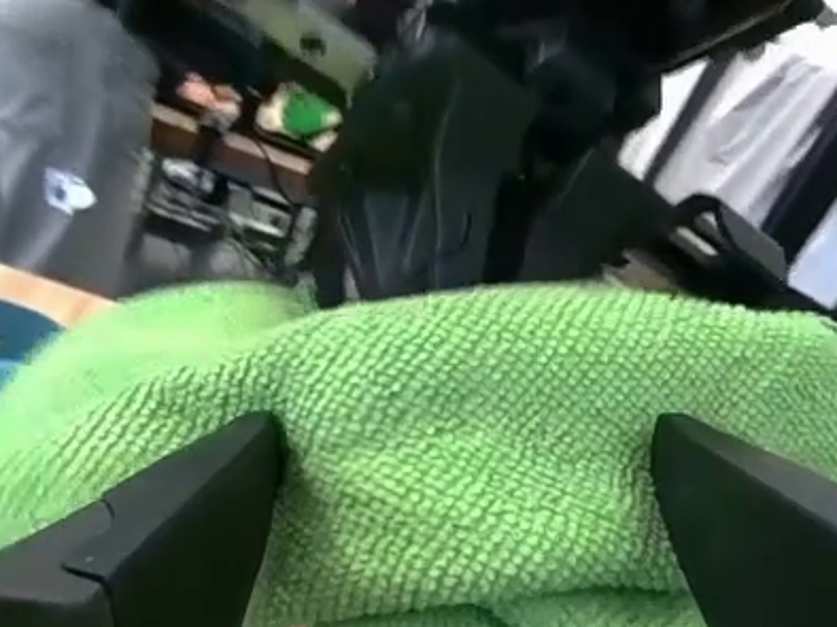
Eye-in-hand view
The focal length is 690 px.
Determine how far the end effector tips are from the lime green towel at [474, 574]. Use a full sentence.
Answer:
The lime green towel at [474, 574] lies roughly 0.8 inches from the fingertips.
